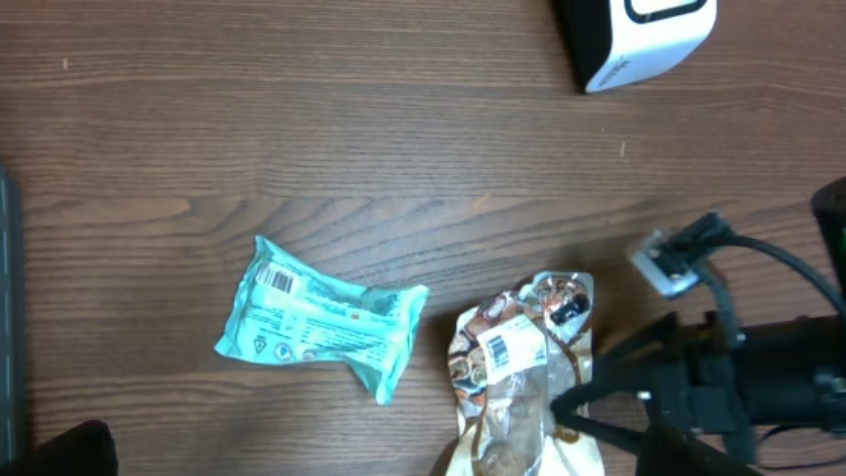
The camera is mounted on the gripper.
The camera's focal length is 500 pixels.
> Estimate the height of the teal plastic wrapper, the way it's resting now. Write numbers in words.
four centimetres
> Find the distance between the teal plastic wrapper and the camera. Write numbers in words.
thirty-three centimetres
